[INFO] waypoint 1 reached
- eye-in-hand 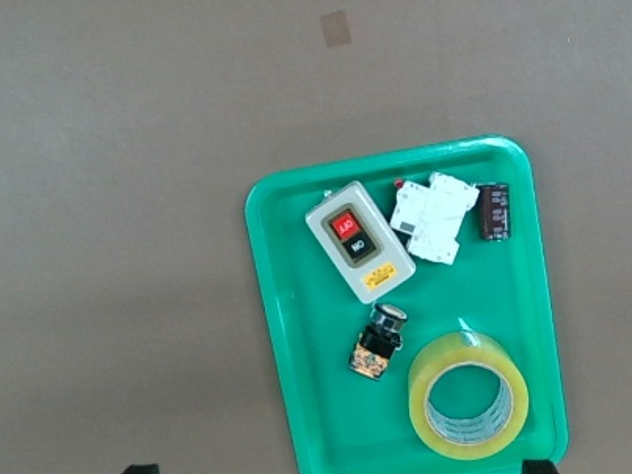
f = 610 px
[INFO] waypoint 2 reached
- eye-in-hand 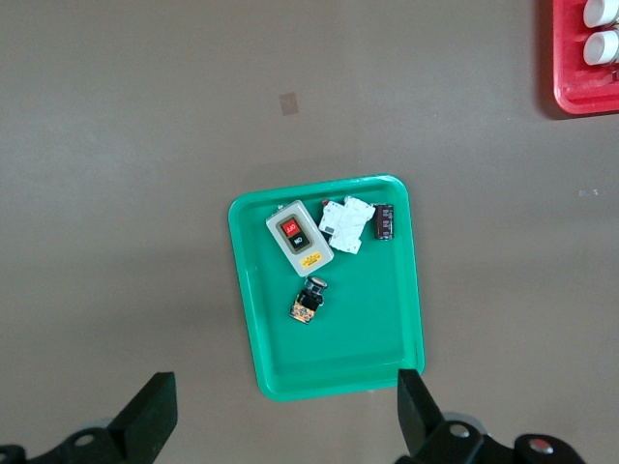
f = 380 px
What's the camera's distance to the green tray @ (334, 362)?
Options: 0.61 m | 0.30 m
0.61 m
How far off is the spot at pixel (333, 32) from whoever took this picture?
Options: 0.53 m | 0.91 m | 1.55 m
0.53 m
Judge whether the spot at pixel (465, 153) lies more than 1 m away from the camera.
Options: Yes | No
No
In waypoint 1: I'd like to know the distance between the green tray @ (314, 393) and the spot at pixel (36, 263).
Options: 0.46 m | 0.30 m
0.30 m
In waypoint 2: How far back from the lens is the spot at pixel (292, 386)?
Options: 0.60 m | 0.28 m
0.60 m
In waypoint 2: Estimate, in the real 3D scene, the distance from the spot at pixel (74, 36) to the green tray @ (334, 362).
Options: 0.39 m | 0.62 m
0.62 m
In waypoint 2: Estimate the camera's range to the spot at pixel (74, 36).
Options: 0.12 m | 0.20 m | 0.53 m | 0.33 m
0.53 m
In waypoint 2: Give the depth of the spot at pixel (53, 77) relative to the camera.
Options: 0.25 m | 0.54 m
0.54 m
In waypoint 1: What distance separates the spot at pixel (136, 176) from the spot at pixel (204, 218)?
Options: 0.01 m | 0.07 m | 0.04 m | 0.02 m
0.07 m
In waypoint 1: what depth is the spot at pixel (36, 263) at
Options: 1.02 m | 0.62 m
0.62 m
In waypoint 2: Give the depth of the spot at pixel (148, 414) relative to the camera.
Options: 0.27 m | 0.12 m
0.12 m
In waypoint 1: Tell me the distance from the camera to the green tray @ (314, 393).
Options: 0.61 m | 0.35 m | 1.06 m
0.61 m
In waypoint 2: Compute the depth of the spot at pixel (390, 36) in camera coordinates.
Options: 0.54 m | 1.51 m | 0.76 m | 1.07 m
0.54 m
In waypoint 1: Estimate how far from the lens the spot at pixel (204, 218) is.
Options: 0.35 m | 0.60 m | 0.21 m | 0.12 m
0.60 m
